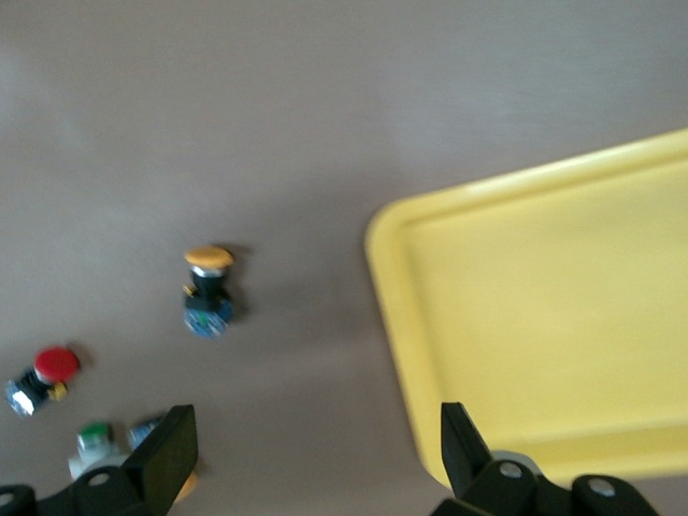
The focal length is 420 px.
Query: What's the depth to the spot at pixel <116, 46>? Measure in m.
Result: 0.357 meters
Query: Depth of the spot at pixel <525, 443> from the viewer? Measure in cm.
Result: 37.6 centimeters
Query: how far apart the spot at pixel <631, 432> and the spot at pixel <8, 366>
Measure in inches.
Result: 24.9 inches
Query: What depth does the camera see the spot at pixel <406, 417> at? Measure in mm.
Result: 392 millimeters
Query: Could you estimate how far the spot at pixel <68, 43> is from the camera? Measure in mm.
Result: 364 millimeters
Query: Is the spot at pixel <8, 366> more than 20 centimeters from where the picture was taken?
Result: yes
